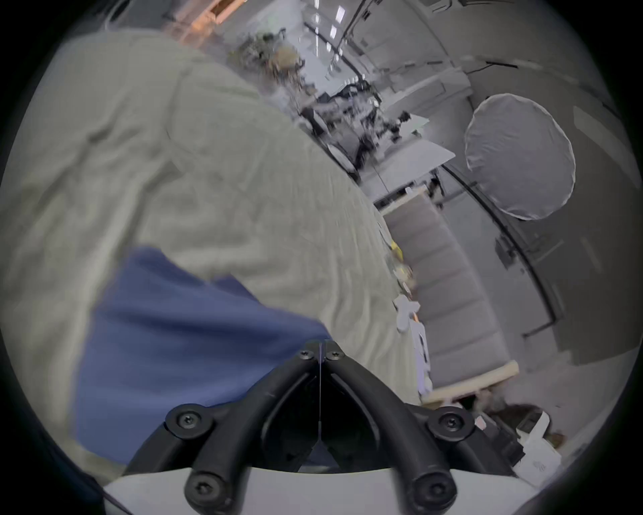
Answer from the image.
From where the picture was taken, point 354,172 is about 101.3 in away.
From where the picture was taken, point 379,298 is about 19.9 in away.
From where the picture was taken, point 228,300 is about 6.5 in away.
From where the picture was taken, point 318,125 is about 123.5 in away.
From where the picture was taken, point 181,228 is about 6.2 in away.
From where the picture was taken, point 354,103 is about 116.0 in away.
